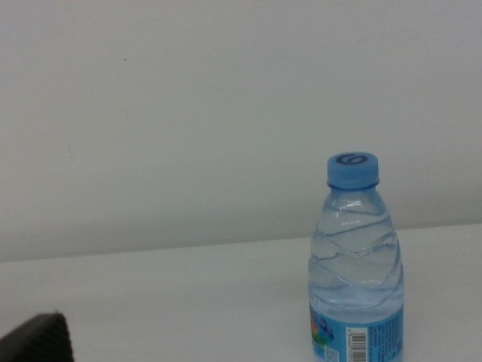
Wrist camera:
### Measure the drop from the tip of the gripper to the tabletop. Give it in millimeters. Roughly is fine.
197 mm

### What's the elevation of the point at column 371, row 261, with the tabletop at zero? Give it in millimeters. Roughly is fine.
108 mm

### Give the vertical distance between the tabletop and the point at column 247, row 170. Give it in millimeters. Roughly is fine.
64 mm

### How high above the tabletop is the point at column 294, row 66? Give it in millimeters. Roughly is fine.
177 mm

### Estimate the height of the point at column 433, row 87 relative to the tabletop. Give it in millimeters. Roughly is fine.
141 mm

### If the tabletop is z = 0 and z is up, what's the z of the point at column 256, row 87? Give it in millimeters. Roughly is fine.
159 mm

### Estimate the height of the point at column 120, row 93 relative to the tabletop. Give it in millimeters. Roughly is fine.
165 mm

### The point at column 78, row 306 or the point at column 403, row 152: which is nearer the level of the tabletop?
The point at column 78, row 306

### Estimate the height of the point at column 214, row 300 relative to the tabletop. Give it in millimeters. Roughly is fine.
0 mm

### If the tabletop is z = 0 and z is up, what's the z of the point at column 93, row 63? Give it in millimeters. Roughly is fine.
199 mm

